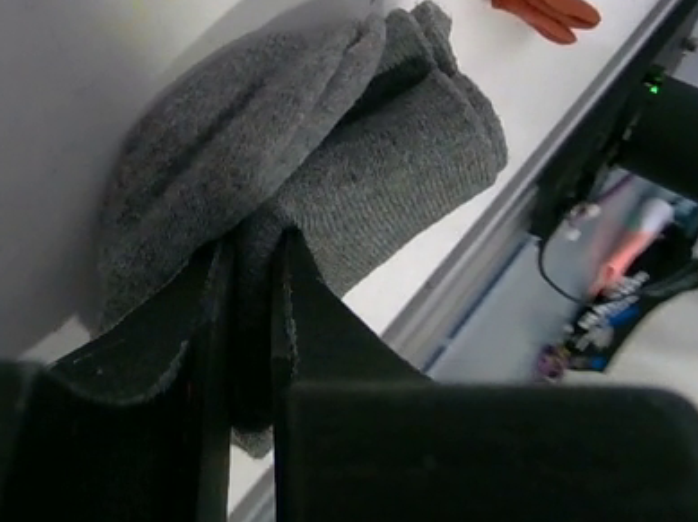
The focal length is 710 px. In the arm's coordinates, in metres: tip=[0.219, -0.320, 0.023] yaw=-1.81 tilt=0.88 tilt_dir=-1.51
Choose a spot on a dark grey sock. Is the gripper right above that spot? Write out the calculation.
Dark grey sock: pixel (237, 126)
Spot straight below the gripper: (212, 209)
Gap right in the image ≈ -0.003 m
Gap up in the image ≈ 0.031 m
Image right, in the arm's axes = (cos(yaw), sin(yaw)) = (cos(-1.81), sin(-1.81)) = (-0.237, -0.972)
Image up, in the arm's axes = (-sin(yaw), cos(yaw)) = (0.972, -0.237)
Move = gap right · image right + gap up · image up = -0.003 · (-0.237, -0.972) + 0.031 · (0.972, -0.237) = (0.031, -0.004) m
Goal = tip + move = (0.219, -0.320) + (0.031, -0.004) = (0.250, -0.324) m
Length of the move = √(0.031² + (-0.004)²) = 0.031 m
Lined up (within 0.02 m)? 0.031 ≥ 0.02, so no
